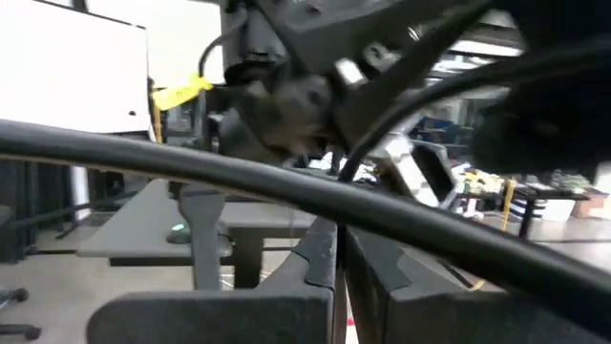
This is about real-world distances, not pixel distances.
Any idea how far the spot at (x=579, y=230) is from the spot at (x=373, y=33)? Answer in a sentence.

The estimated distance from the spot at (x=373, y=33) to the spot at (x=579, y=230) is 4.64 meters.

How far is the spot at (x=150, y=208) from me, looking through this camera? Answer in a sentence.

From the lens, the spot at (x=150, y=208) is about 0.98 meters away.

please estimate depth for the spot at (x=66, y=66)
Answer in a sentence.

The camera's distance to the spot at (x=66, y=66) comes out to 2.15 meters.

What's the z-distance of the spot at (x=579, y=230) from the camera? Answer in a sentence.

The spot at (x=579, y=230) lies at roughly 3.52 meters from the camera.

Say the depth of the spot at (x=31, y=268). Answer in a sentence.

From where the picture was taken, the spot at (x=31, y=268) is about 2.07 meters away.

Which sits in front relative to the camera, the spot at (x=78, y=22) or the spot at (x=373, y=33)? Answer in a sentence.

Comparing the spot at (x=78, y=22) and the spot at (x=373, y=33), the smaller distance from the camera belongs to the spot at (x=373, y=33).

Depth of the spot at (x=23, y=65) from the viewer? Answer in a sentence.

Along the camera's viewing axis, the spot at (x=23, y=65) is 1.94 meters out.

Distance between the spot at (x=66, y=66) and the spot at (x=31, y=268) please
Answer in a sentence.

The actual distance between the spot at (x=66, y=66) and the spot at (x=31, y=268) is close to 1.42 meters.

